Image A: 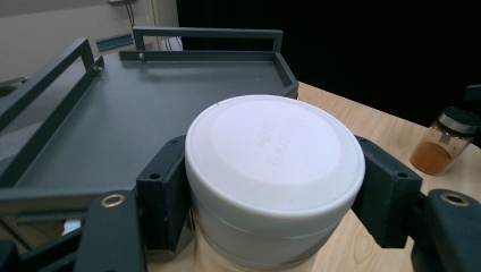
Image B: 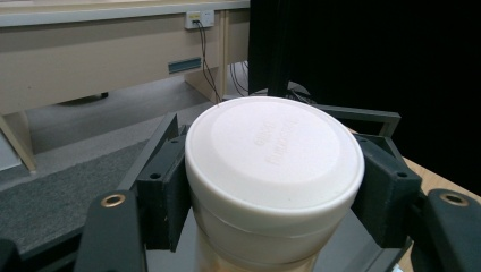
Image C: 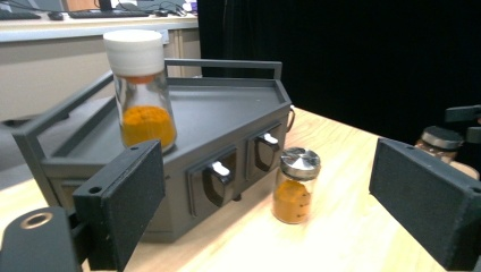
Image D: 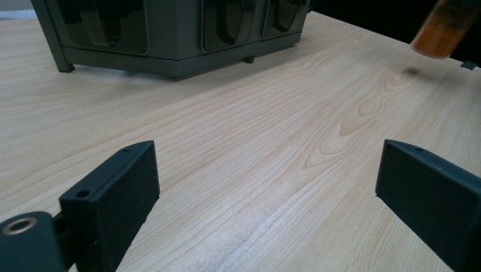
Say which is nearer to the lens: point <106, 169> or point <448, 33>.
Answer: point <106, 169>
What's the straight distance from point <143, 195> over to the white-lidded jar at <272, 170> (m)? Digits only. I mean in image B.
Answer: 0.037
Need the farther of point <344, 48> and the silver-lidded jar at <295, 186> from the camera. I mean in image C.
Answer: point <344, 48>
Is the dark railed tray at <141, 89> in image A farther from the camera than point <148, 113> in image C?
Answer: Yes.
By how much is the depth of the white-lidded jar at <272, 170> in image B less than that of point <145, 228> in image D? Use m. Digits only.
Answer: 0.068
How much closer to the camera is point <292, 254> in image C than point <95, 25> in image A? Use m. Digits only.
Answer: 1.117
